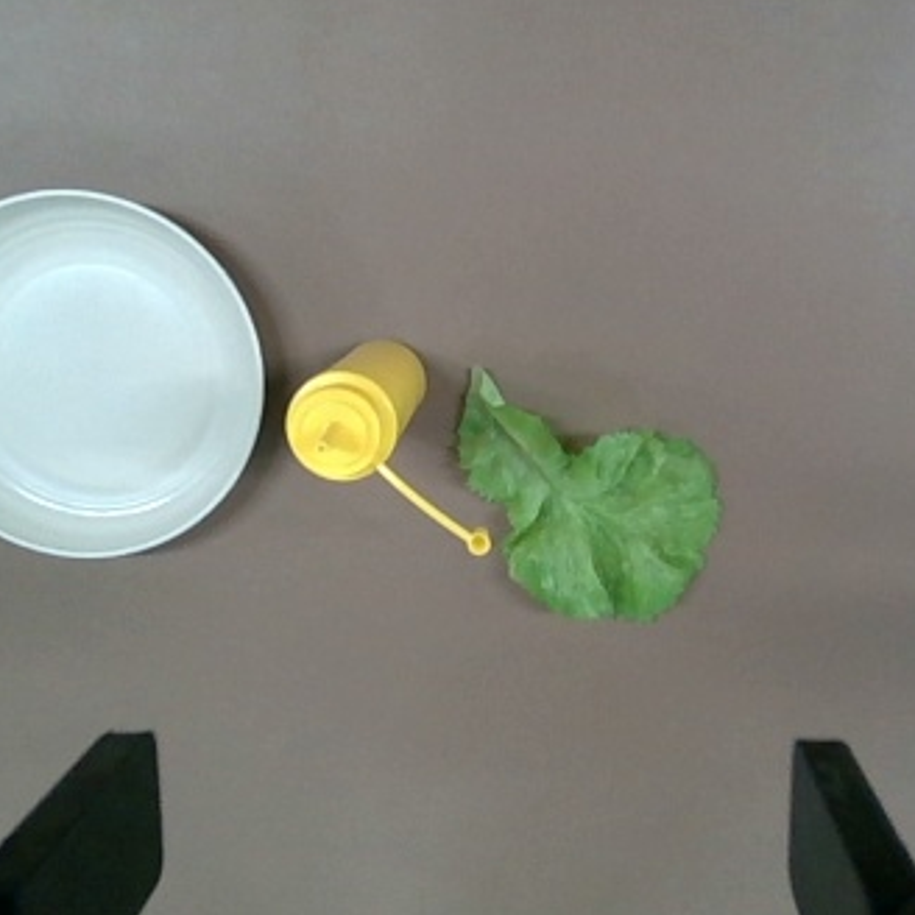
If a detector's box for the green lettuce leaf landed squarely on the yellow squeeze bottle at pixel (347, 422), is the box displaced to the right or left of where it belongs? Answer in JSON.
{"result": "left"}
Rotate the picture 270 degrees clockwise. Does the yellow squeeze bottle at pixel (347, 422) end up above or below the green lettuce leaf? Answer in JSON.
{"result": "below"}
